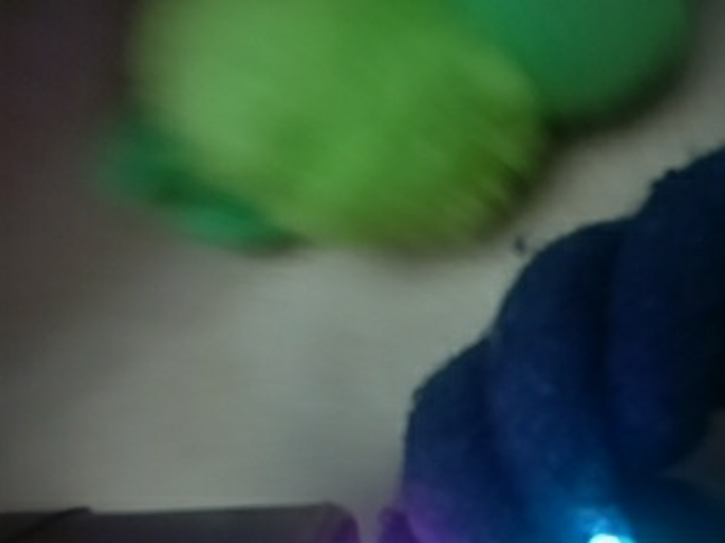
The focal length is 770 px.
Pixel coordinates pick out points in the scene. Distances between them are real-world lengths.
<question>What's the as-the-crow-flies distance from the spot at 266,320 to the spot at 299,415?</question>
<answer>Approx. 1.5 cm</answer>
<question>Kindly provide the distance between the spot at 8,262 and the spot at 61,374.</question>
<answer>Approx. 2.0 cm</answer>
<question>How far off is the spot at 43,185 from whoever took this picture?</question>
<answer>Approx. 11.2 cm</answer>
<question>How far is it from the spot at 465,8 over to the spot at 43,185?</question>
<answer>Approx. 6.5 cm</answer>
<question>Quick one: depth of the spot at 189,299?</question>
<answer>Approx. 12.3 cm</answer>
